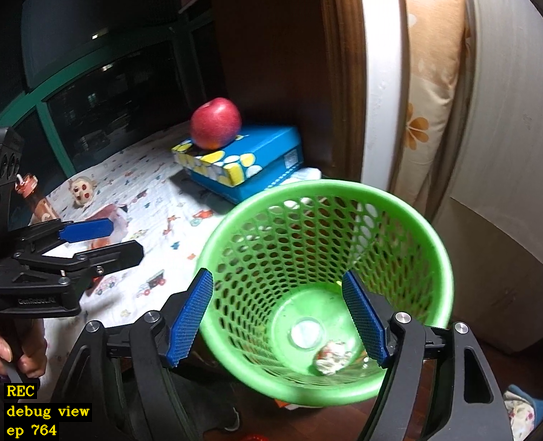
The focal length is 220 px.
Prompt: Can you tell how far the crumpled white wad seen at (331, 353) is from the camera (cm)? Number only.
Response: 30.2

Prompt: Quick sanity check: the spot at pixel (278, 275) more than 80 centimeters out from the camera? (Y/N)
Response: N

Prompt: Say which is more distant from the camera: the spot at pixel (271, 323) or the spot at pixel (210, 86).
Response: spot at pixel (210, 86)

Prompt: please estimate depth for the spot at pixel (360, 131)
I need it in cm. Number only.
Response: 34.1

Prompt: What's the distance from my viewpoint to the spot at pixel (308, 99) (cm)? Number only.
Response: 31.6

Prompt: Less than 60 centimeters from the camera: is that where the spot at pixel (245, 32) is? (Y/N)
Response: Y

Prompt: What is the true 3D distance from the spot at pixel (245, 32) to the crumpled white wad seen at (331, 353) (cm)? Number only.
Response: 59.0

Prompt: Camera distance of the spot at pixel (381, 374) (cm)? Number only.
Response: 12.8

